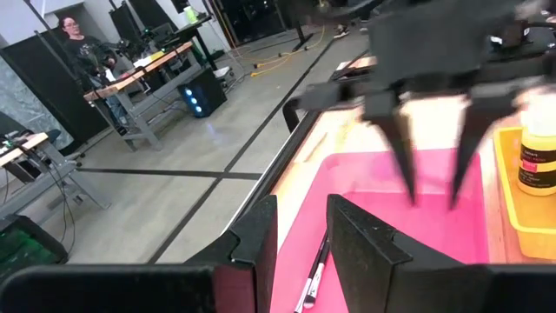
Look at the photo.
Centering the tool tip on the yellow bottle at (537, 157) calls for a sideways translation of 251 mm to the right.
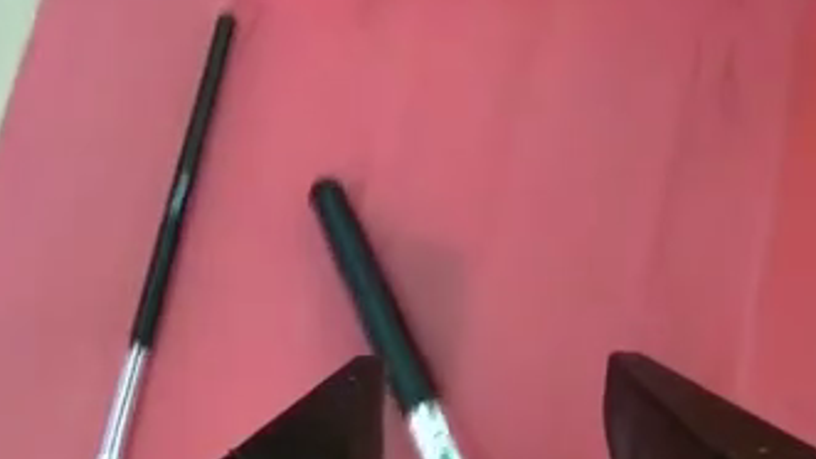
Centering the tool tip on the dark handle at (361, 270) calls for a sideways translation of 30 mm to the left.
